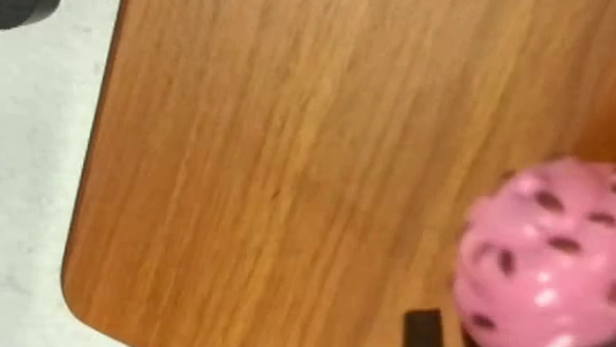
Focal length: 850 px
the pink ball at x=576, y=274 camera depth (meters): 0.14
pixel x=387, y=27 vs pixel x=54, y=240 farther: pixel x=54, y=240
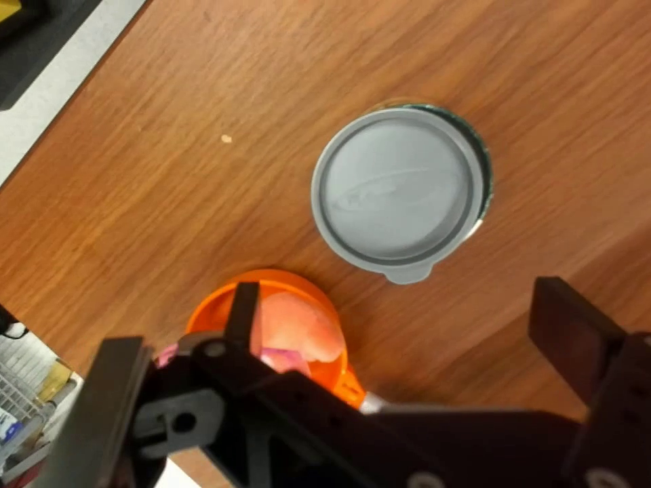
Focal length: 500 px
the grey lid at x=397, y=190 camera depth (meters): 0.20
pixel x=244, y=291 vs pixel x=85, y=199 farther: pixel x=85, y=199
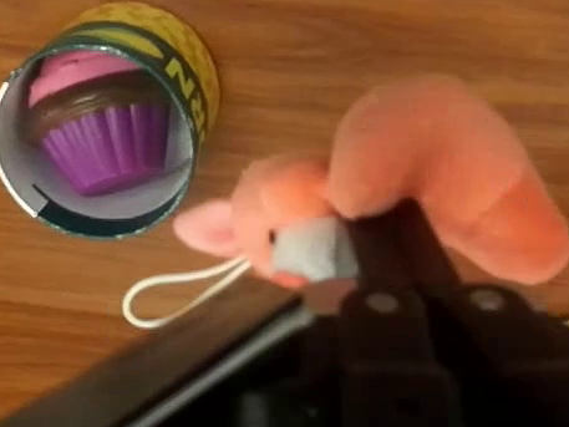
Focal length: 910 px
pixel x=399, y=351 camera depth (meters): 0.11
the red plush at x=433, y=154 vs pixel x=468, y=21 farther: pixel x=468, y=21
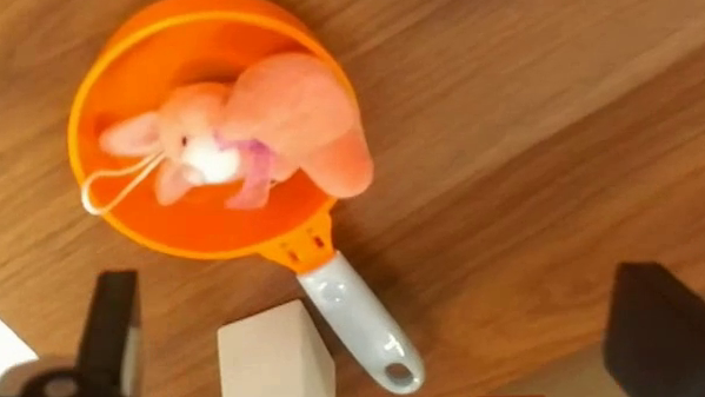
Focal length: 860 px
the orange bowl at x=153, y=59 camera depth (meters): 0.26
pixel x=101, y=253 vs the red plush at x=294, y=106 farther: pixel x=101, y=253
